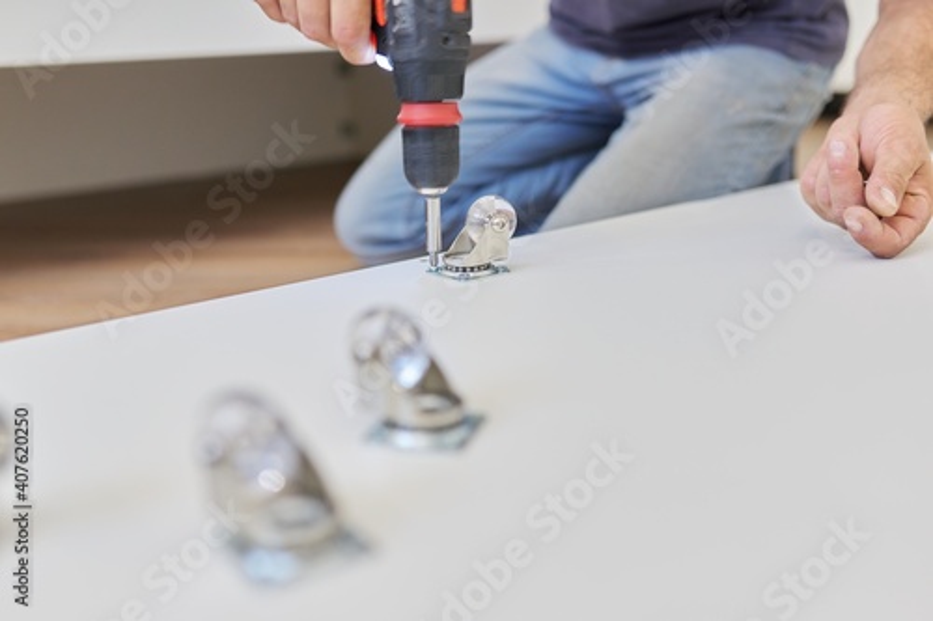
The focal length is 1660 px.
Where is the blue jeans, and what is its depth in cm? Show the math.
Location: (594, 137)
Opposite edges: (340, 200), (825, 84)
Size in the image = sqrt((825 - 340)^2 + (200 - 84)^2) = 499 px
Physical size ≈ 50.4 cm
Depth = focal length * physical size / size in the image = 1660 * 50.4 / 499 = 167.7 cm
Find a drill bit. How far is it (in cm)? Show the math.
Location: (433, 228)
Opposite edges: (431, 194), (433, 267)
Size in the image = sqrt((433 - 431)^2 + (267 - 194)^2) = 73 px
Physical size ≈ 5.0 cm
Depth = focal length * physical size / size in the image = 1660 * 5.0 / 73 = 113.7 cm
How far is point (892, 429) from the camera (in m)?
0.888
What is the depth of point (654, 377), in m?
0.951
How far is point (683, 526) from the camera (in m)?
0.803
